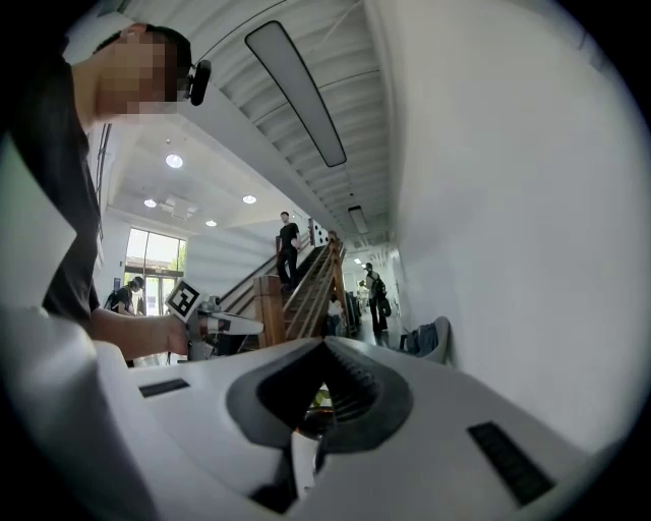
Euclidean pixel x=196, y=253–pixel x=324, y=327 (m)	2.21
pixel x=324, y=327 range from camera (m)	2.27
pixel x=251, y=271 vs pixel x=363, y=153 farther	pixel x=251, y=271
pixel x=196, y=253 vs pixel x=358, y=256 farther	pixel x=358, y=256
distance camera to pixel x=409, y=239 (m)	1.69
